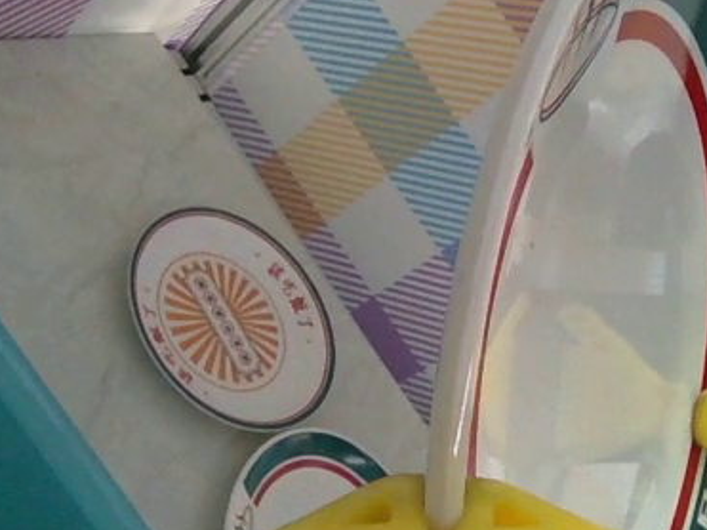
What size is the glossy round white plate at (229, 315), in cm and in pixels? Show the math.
Physical size ~ 17.8 cm
Edge pixels: (164, 218), (298, 420)
Size in the image = sqrt((298 - 164)**2 + (420 - 218)**2) = 242 px
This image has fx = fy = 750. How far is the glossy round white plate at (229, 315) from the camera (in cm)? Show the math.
Depth = focal length * physical size / size in the image = 750 * 17.8 / 242 = 55.2 cm
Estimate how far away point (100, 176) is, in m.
0.540
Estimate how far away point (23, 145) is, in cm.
50.2
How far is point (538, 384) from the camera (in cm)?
15.4
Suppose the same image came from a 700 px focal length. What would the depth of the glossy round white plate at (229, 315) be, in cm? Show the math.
Depth = focal length * physical size / size in the image = 700 * 17.8 / 242 = 51.5 cm
